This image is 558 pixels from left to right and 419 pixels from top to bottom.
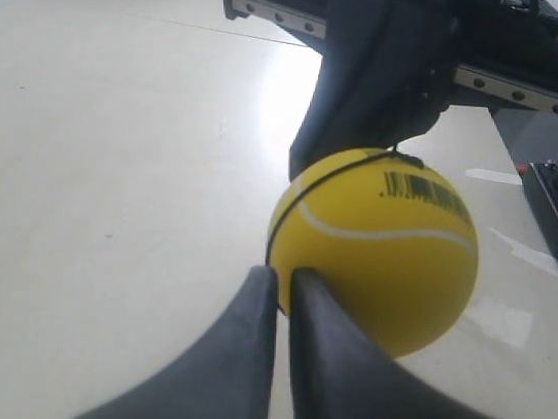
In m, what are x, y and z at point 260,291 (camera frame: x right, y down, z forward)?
(-0.004, 0.016, 0.101)

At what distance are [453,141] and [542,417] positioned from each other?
32.6 cm

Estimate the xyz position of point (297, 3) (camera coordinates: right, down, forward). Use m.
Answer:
(0.008, -0.088, 0.214)

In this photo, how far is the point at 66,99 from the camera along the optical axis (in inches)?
20.61

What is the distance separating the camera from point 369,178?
0.131 meters

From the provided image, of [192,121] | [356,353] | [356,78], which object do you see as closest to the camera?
[356,353]

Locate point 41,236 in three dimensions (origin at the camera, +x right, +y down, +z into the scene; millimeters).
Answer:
(-163, 18, 356)

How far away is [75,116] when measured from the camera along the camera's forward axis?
0.495 meters

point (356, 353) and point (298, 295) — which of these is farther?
point (298, 295)

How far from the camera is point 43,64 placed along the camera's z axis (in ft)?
1.931

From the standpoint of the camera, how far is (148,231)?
37.2cm

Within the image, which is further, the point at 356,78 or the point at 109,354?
the point at 109,354

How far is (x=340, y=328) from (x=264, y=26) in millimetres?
773

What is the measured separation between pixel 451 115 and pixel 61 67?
1.510 feet

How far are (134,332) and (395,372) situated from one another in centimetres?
25.7

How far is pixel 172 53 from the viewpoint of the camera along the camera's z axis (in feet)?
2.173

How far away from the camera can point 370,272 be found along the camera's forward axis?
129 mm

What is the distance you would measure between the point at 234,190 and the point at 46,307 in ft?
0.555

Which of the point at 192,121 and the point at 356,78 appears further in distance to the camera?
the point at 192,121

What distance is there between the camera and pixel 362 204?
0.420 ft

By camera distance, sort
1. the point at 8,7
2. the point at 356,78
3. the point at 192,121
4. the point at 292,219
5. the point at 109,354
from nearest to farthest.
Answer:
the point at 292,219, the point at 356,78, the point at 109,354, the point at 192,121, the point at 8,7

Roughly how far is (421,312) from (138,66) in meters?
0.558

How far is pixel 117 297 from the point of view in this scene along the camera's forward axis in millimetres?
320
